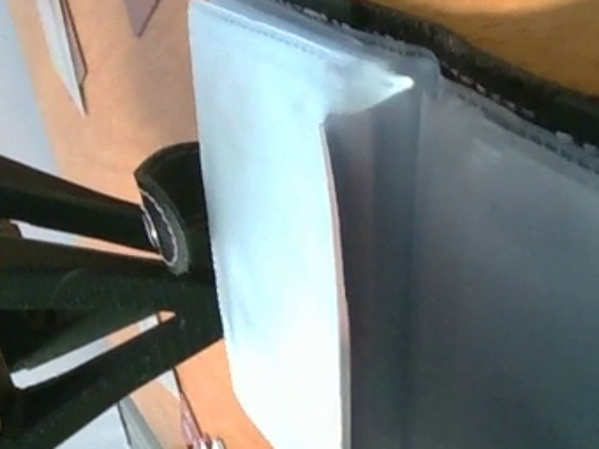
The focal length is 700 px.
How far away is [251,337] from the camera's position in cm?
14.3

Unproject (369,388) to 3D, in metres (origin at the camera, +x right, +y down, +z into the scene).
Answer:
(0.011, 0.025, 0.102)

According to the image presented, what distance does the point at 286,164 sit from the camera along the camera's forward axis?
11.0cm

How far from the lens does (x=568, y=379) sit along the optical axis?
6.9cm

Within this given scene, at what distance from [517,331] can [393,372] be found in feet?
0.096

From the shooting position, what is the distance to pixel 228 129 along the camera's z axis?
125 millimetres

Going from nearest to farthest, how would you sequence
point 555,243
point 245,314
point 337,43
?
point 555,243, point 337,43, point 245,314

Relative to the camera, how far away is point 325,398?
0.120 m

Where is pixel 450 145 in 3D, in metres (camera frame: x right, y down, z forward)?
(0.017, -0.009, 0.079)

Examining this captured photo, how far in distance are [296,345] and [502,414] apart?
0.050 metres

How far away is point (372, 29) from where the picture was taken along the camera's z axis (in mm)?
97

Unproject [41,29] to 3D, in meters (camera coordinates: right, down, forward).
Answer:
(-0.163, -0.123, 0.460)

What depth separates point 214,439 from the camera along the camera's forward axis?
1.015ft

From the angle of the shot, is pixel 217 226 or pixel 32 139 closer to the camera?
pixel 217 226

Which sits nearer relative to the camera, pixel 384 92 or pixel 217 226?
pixel 384 92

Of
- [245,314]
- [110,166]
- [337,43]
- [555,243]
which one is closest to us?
[555,243]

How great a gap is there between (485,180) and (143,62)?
18.2cm

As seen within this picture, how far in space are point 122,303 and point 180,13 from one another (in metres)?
0.077

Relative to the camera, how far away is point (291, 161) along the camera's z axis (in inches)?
4.27

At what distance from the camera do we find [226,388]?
0.844 ft

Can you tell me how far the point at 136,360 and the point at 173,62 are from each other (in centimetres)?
8.5

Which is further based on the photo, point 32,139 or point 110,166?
point 32,139
